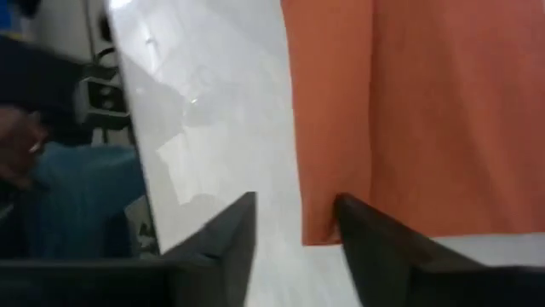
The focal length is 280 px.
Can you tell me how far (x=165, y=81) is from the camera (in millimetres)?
277

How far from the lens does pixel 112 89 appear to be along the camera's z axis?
31.0 centimetres

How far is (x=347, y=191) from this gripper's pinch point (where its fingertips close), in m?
0.03

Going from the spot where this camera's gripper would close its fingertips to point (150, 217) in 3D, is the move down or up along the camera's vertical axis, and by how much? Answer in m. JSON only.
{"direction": "down", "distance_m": 0.043}

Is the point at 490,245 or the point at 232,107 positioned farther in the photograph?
the point at 232,107

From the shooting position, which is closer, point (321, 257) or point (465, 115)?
point (465, 115)

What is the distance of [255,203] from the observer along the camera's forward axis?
0.10 meters

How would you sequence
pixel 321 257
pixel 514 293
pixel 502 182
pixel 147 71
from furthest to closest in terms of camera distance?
pixel 147 71 > pixel 321 257 > pixel 502 182 > pixel 514 293

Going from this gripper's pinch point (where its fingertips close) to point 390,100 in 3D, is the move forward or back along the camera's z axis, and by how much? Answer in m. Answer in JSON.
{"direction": "forward", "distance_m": 0.032}

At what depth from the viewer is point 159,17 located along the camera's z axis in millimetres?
295

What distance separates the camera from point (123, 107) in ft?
1.01

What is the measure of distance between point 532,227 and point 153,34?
34.1cm

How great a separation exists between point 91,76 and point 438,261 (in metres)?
0.36

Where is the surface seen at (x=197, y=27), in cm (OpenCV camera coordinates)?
(-7.1, -11.9, 25.7)

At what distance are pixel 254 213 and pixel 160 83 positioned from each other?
9.29 inches

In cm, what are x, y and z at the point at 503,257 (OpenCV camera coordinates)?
(9.9, 4.4, 11.8)

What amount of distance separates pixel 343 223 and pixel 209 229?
49 millimetres

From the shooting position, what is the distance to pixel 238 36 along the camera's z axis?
0.737ft

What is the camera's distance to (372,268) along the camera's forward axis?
0.08 metres

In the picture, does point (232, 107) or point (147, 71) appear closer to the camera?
point (232, 107)

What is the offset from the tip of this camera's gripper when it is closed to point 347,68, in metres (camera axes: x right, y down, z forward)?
(0.026, -0.061, 0.026)

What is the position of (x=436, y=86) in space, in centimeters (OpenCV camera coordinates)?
(7.9, -3.3, 13.3)

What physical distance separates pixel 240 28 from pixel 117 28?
0.22 meters

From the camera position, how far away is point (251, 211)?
0.09 m

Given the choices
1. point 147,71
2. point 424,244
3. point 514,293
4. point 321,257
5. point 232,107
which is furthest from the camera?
point 147,71

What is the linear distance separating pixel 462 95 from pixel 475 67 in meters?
0.01

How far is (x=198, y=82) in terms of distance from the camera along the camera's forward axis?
0.813 ft
